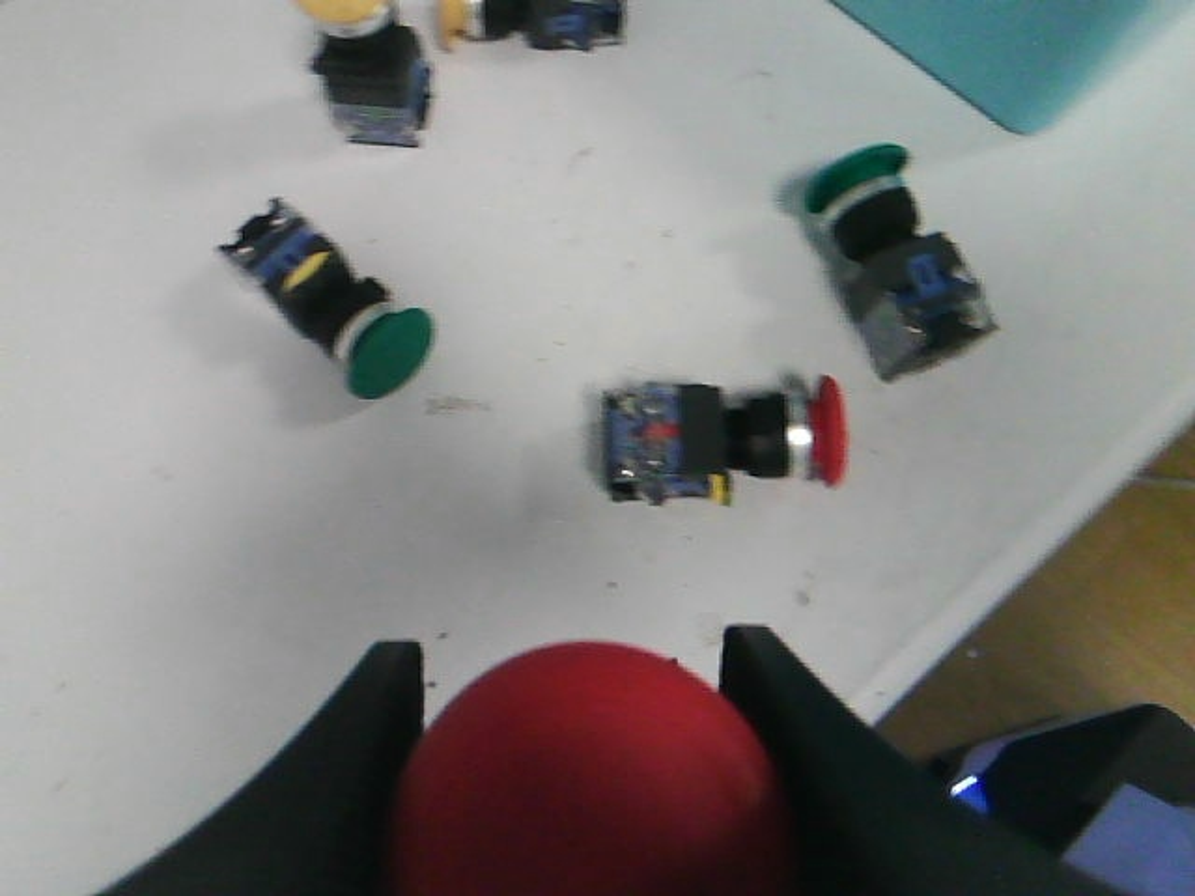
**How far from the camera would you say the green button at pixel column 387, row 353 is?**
31.7 centimetres

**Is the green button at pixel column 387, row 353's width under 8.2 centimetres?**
Yes

